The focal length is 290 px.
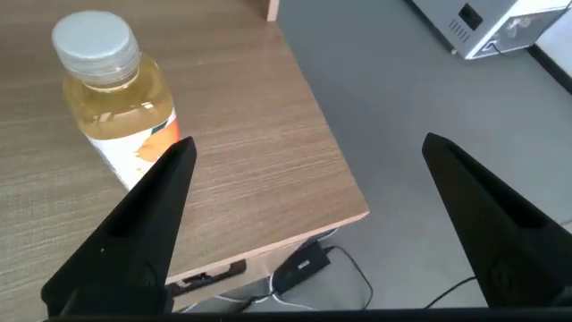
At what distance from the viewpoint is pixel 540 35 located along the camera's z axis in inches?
73.24

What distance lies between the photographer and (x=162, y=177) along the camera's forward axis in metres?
0.091

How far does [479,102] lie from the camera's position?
5.341 feet

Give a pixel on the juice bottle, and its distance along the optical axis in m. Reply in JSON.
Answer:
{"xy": [113, 98], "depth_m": 0.173}

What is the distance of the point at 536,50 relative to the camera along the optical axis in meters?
1.922

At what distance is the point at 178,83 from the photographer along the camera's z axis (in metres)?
0.371

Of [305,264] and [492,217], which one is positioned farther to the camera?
[305,264]

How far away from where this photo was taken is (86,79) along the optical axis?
0.156 metres

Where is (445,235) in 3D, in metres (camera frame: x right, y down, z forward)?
(0.676, 0.323, 1.223)

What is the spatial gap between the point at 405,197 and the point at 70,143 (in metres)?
1.232

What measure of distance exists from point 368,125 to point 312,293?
2.632 feet

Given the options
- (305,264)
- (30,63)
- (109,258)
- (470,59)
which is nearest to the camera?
(109,258)

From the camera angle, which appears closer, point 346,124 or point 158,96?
point 158,96

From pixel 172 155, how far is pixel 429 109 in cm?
165.9

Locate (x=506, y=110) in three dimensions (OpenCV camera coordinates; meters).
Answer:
(1.253, -0.275, 1.642)

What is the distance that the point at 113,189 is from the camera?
0.293 m

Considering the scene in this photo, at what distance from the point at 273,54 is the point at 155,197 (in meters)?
0.386

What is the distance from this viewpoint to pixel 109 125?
0.588ft
